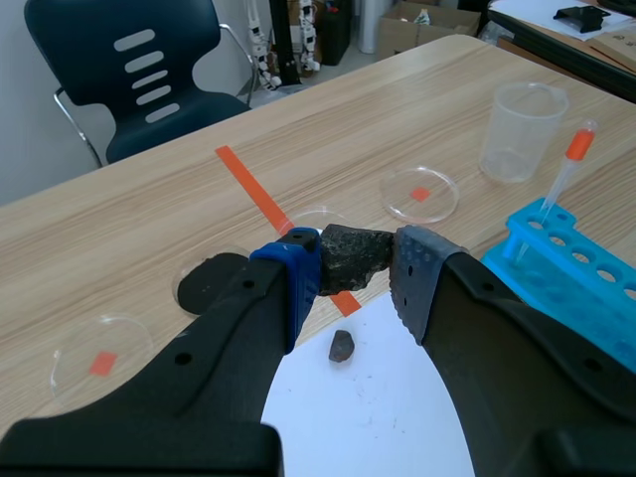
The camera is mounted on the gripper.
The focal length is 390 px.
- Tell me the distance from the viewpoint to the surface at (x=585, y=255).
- Approximately 0.318 m.
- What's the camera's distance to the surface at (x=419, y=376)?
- Approximately 0.327 m.
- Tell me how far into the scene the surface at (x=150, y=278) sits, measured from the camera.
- Approximately 0.412 m.
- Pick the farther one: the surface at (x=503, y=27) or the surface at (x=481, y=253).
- The surface at (x=503, y=27).
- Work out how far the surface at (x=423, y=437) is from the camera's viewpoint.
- Approximately 0.296 m.
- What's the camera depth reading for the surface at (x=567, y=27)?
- Approximately 1.014 m.
